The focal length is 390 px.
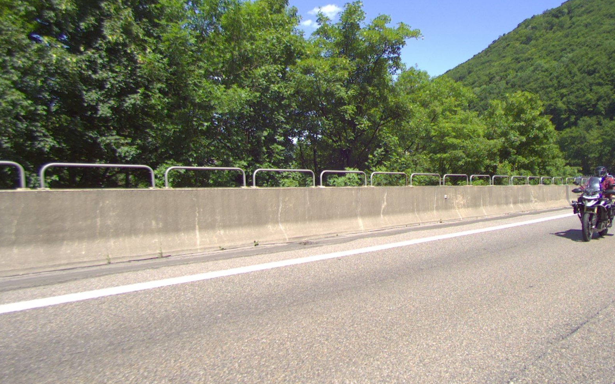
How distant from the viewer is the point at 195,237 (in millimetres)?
7597

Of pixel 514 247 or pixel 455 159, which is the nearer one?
pixel 514 247

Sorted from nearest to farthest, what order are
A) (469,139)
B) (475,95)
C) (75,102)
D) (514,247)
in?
1. (514,247)
2. (75,102)
3. (475,95)
4. (469,139)

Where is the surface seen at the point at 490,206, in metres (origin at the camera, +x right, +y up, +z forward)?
(7.23, -0.54, 15.09)

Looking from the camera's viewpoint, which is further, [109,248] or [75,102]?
[75,102]

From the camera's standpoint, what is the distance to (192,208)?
7622mm

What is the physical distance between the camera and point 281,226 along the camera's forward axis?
8.86m

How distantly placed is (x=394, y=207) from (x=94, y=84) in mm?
9160

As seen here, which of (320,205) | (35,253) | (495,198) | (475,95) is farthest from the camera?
(475,95)

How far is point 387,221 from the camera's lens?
1108 centimetres

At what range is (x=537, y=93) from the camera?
100.0 feet

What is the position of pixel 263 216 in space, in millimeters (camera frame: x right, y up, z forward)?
(-945, -524, 8624)

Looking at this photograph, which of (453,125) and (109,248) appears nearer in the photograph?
(109,248)

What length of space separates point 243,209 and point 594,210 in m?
8.39

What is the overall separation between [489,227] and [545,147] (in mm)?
25069

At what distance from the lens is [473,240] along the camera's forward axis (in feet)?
29.9

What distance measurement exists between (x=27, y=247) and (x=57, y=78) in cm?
575

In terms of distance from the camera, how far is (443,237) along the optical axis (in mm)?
9490

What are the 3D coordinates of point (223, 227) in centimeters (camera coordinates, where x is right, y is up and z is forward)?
(-168, -68, 801)

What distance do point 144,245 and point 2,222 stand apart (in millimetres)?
1978

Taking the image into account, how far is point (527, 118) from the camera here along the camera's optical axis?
98.4ft

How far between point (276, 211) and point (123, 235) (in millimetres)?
3159

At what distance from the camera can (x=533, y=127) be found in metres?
31.3
